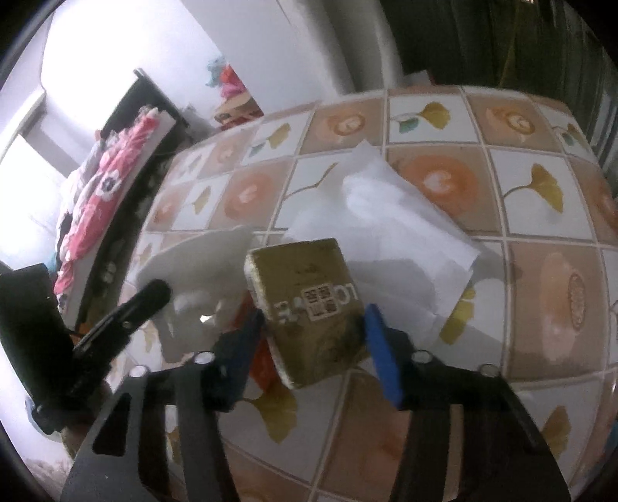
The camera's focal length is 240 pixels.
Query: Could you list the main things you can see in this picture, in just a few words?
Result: Gripper, gold box, white tissues, patterned surface, bed, curtain
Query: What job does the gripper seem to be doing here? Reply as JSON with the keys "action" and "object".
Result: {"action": "grasping or placing", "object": "gold box"}
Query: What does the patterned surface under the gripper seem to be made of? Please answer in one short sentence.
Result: It looks like glossy tiles, or a covering printed to look like tiles.
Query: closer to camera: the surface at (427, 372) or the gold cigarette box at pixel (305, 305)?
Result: It looks like the surface at (427, 372) is nearer.
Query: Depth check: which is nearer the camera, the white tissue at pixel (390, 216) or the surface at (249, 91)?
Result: The white tissue at pixel (390, 216) sits closer.
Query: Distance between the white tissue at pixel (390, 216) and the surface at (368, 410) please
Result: Estimated: 0.118 m.
